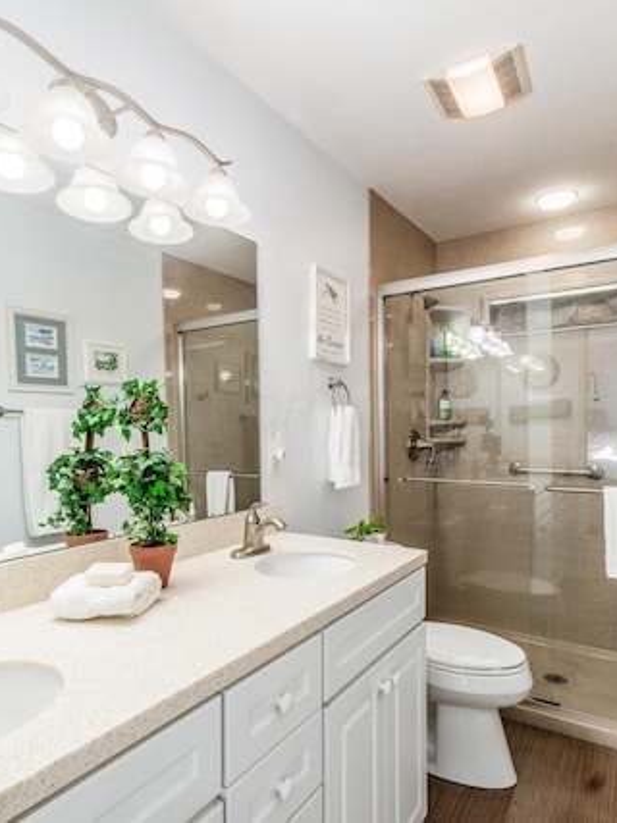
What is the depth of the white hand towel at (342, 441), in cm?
218.2
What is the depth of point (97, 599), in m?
0.98
